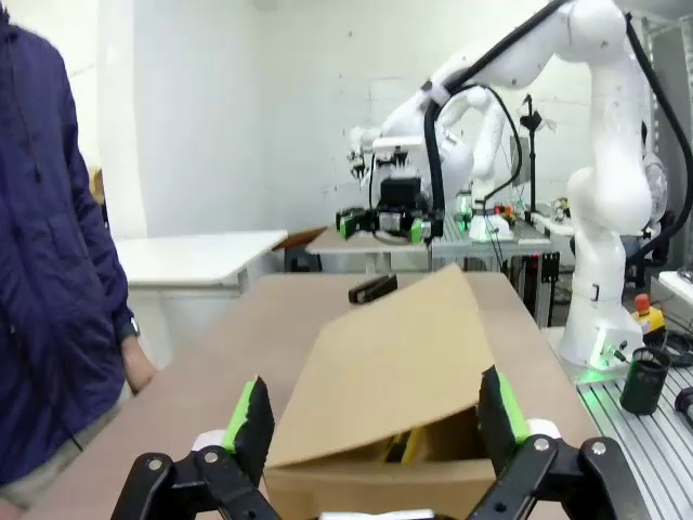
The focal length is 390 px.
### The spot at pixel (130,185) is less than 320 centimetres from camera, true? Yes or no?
yes

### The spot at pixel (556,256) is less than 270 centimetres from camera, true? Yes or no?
yes

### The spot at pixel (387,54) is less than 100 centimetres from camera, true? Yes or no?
no

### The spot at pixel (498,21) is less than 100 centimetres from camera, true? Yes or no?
no

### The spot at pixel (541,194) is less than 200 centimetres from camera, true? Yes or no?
no

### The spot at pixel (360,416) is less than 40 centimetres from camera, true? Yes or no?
yes

